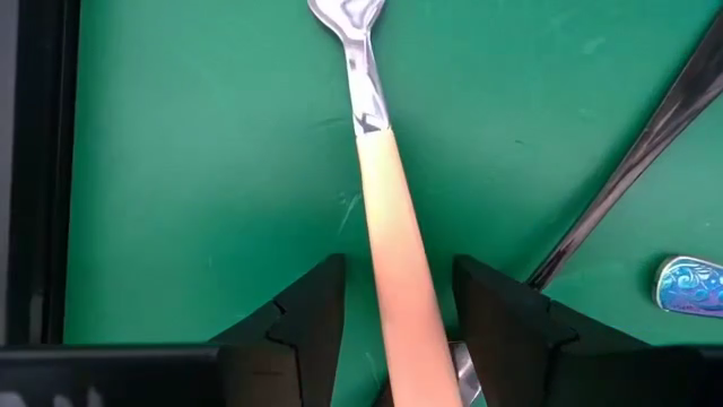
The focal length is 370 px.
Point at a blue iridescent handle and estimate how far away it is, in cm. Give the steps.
Pixel: (691, 286)
Edges: (686, 315), (692, 256)
Span in pixels = sqrt((692 - 686)^2 + (315 - 256)^2) = 59 px
True span: about 1.8 cm
Distance from the camera = focal length * true span / span in pixels = 370 * 1.8 / 59 = 11.3 cm
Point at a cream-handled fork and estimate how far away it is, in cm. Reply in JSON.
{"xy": [390, 242], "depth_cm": 9.6}
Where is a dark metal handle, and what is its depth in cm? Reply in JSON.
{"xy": [638, 164], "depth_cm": 10.5}
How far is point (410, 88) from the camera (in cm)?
10.6
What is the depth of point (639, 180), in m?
0.107
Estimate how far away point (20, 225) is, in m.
0.104
